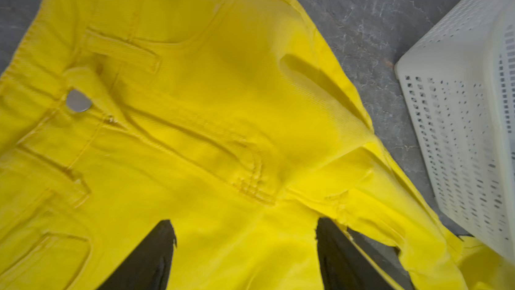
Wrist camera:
1. Answer up or down. In the frame, which way is the yellow cloth located at (224,138) from the white slotted plastic basket located at (465,71)?
down
2. Seen from the wrist camera, is moving the yellow cloth located at (224,138) toward the white slotted plastic basket located at (465,71) a move to the right or to the left?
right
3. Would the fingertips undershoot the white slotted plastic basket located at (465,71) if the gripper advanced 0.08 metres?
yep
4. Does 0.11 metres of forward motion undershoot the yellow cloth located at (224,138), in terms of where the gripper's fingertips end up?
nope
